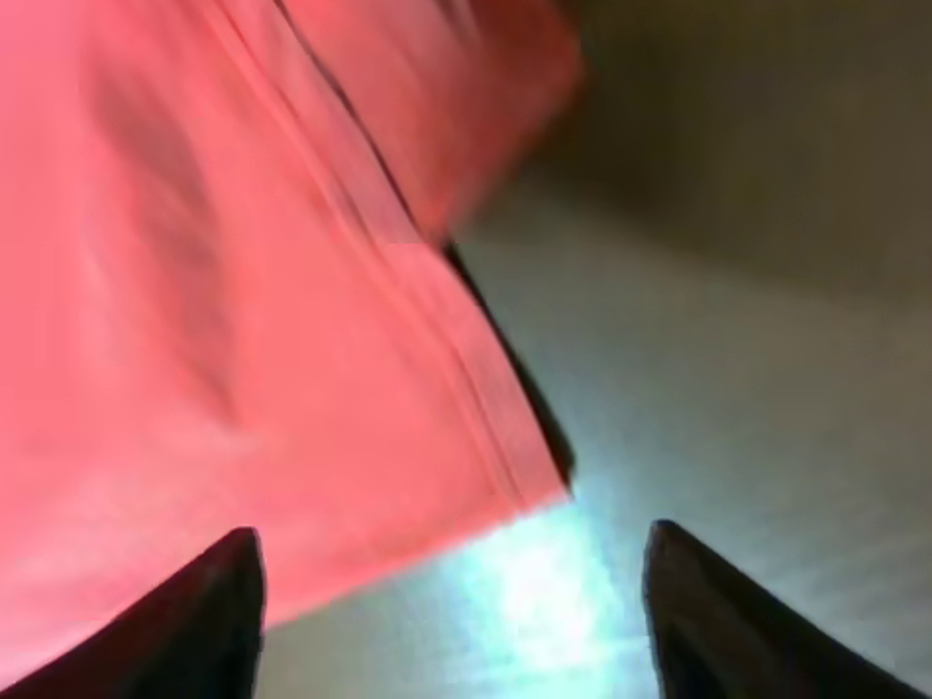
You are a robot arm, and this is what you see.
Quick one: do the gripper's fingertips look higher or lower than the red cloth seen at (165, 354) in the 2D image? Lower.
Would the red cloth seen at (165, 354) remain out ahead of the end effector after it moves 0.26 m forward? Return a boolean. False
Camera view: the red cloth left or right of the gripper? Left.
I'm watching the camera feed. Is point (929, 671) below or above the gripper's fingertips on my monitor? Below.
